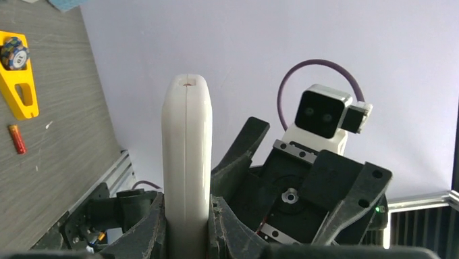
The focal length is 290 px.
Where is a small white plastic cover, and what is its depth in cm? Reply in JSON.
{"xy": [186, 109], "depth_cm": 8.9}
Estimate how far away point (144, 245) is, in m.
0.08
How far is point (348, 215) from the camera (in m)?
0.21
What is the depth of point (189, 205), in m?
0.10
